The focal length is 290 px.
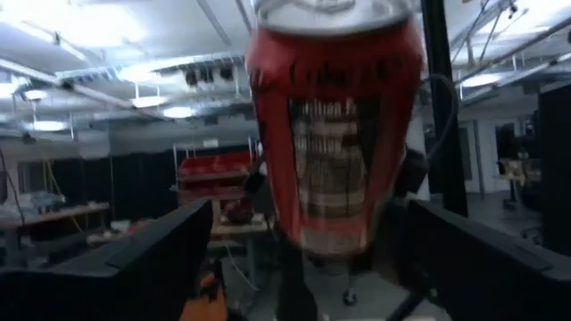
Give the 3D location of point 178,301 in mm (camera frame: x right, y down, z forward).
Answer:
(-31, 40, 82)

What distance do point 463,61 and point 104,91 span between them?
5.774 metres

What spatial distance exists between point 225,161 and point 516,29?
4.527 meters

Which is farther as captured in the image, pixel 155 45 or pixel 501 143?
pixel 501 143

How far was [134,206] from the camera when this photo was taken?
368.5 centimetres

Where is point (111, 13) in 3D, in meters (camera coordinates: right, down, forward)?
(-2.116, -1.799, 3.442)

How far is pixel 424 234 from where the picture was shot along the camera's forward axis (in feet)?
0.317

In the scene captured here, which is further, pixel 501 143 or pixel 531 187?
pixel 501 143

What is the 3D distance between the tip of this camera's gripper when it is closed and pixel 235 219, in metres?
3.093

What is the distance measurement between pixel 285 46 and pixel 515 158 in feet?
17.998

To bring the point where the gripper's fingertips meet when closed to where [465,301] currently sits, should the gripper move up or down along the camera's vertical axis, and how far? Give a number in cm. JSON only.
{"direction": "down", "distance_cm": 1.9}

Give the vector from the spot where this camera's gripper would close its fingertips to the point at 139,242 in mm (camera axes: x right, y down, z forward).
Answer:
(-45, 0, -41)

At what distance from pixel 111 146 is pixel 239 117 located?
7.041 ft

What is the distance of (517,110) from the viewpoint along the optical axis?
4.784 m

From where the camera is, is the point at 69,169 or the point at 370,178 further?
the point at 69,169

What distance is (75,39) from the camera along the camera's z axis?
148.65 inches

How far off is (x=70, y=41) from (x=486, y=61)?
6.077 metres

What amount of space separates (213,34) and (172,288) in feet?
14.872

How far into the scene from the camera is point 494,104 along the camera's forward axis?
4.912 metres

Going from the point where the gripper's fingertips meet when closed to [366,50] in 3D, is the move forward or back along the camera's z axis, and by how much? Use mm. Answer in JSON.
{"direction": "back", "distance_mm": 31}

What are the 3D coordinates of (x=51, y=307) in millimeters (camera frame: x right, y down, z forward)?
(-35, 21, 42)

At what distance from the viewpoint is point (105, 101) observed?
463.7 cm

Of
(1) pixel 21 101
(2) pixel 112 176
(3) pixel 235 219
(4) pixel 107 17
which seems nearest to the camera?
(3) pixel 235 219

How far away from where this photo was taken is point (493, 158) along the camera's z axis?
16.063 ft

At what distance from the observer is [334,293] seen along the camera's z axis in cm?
281.4

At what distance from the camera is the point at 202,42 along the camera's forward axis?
164.80 inches

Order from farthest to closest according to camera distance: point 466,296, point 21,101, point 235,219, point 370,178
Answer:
point 21,101, point 235,219, point 370,178, point 466,296
